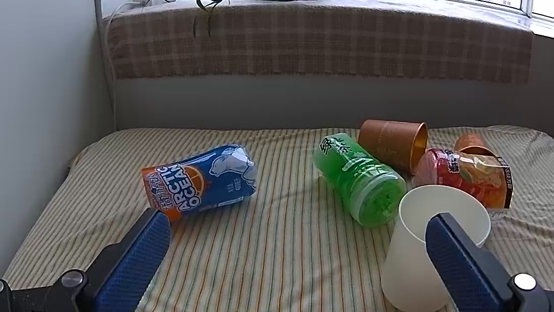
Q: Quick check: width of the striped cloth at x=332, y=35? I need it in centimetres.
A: roughly 13.7 cm
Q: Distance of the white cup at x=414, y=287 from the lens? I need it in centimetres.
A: roughly 20.5 cm
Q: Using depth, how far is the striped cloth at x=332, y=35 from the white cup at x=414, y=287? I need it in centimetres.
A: roughly 45.2 cm
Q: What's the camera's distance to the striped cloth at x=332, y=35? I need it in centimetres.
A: roughly 55.5 cm
